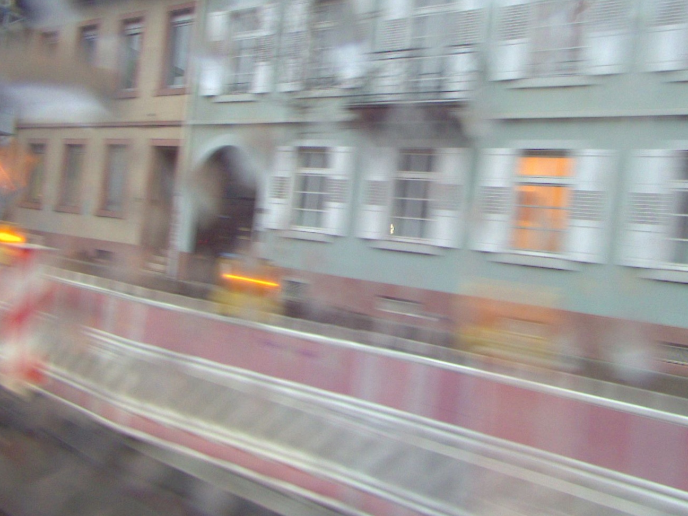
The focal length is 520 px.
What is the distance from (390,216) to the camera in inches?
453

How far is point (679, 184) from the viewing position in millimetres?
8532

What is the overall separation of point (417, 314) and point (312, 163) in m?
5.59

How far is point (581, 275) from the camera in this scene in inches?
361

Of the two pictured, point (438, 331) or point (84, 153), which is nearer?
point (438, 331)

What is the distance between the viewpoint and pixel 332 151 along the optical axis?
1230 centimetres

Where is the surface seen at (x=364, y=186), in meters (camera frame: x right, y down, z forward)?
(0.49, -1.55, 11.81)

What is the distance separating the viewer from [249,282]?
10.9 feet

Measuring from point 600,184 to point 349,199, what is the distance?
5336mm

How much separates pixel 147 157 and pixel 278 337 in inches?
409

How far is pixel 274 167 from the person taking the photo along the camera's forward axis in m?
13.2

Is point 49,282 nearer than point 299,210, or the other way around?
point 49,282

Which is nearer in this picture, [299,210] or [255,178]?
[299,210]

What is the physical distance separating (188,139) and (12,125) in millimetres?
9218

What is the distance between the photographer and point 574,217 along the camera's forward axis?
9233 mm

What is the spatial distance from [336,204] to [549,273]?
16.5ft

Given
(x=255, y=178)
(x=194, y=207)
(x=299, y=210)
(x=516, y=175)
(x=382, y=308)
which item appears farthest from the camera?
(x=194, y=207)

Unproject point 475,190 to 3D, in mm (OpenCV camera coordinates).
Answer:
(2646, -1310, 10357)

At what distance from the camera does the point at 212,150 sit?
1451cm

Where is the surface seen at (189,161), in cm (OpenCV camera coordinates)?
(-425, -258, 1500)

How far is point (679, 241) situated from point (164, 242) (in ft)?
44.8

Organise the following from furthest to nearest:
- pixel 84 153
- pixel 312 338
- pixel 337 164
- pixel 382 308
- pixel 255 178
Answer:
pixel 84 153 → pixel 255 178 → pixel 337 164 → pixel 382 308 → pixel 312 338

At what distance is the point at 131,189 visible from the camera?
16274 mm
